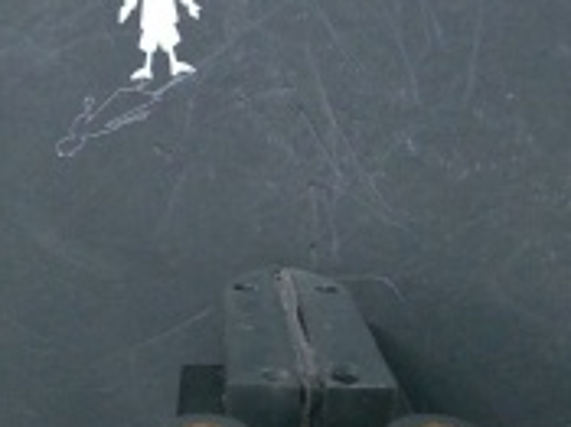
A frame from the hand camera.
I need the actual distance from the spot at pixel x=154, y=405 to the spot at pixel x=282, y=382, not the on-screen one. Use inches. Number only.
2.1
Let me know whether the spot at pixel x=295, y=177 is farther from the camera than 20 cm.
no
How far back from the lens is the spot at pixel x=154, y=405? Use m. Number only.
0.122
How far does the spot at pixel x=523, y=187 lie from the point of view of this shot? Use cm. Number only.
13.2
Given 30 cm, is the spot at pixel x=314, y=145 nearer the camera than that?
yes
